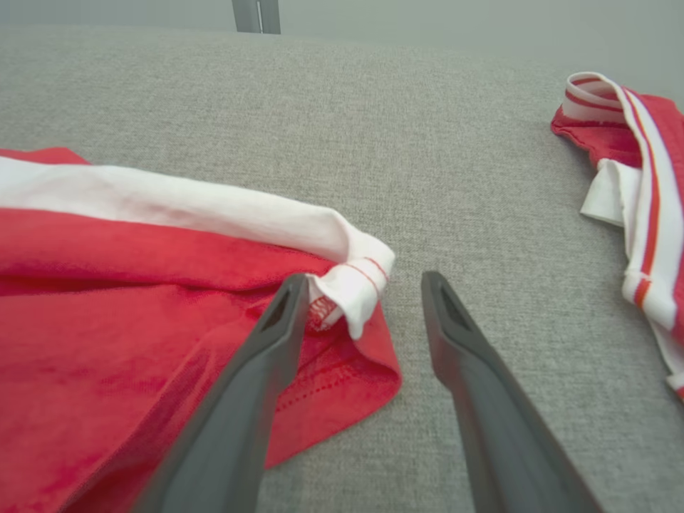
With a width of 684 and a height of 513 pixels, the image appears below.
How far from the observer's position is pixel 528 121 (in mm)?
205

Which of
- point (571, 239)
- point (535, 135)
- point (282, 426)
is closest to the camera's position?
point (282, 426)

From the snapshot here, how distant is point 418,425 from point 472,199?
0.10 meters

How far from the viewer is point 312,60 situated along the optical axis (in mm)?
237

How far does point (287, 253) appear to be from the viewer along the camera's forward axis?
128 millimetres

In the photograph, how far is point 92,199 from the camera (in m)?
0.12

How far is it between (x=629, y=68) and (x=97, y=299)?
29.75 inches

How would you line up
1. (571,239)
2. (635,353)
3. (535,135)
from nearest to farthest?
1. (635,353)
2. (571,239)
3. (535,135)

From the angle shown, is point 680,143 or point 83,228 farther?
point 680,143

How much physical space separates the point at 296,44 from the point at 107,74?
0.13 meters

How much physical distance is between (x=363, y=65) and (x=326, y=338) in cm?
20.1

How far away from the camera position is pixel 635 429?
0.10 meters

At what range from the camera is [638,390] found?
0.367ft

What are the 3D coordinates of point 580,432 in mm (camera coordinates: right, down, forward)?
(73, 54, 104)

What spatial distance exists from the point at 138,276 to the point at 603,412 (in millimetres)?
155

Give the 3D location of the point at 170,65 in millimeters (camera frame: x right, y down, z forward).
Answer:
(-113, -126, 227)

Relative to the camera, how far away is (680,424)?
4.18 inches

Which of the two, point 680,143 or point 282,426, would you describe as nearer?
point 282,426

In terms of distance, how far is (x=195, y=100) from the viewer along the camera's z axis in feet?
0.65

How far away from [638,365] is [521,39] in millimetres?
576

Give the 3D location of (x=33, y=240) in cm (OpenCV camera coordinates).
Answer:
(-9.5, -0.5, 10.6)

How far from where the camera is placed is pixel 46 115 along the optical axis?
189 mm

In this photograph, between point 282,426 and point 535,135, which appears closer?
point 282,426
